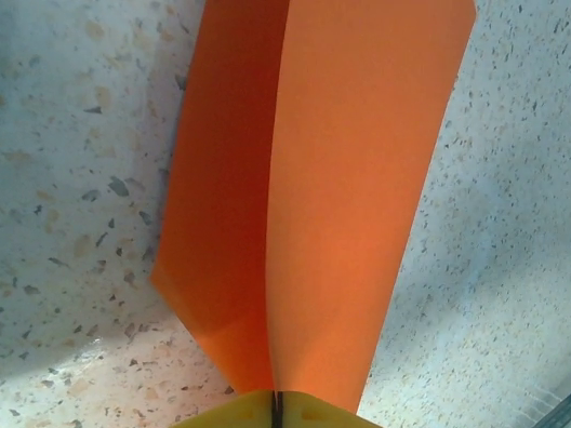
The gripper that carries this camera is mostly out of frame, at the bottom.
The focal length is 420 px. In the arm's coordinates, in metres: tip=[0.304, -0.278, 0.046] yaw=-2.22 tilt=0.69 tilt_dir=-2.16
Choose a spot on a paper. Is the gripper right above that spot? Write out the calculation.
Paper: pixel (354, 184)
Going straight down, the gripper lands at: (218, 357)
Error right in the image ≈ 0.050 m
Error up in the image ≈ 0.038 m
Image right, in the arm's axes = (cos(yaw), sin(yaw)) = (cos(-2.22), sin(-2.22)) = (-0.605, -0.797)
Image up, in the arm's axes = (-sin(yaw), cos(yaw)) = (0.797, -0.605)
Move = error right × image right + error up × image up = 0.050 × (-0.605, -0.797) + 0.038 × (0.797, -0.605) = (0.000, -0.063) m
Target = tip + move = (0.304, -0.278) + (0.000, -0.063) = (0.304, -0.341) m
Length of the move = √(0.000² + (-0.063)²) = 0.063 m
Lined up (within 0.02 m)? 0.063 ≥ 0.02, so no
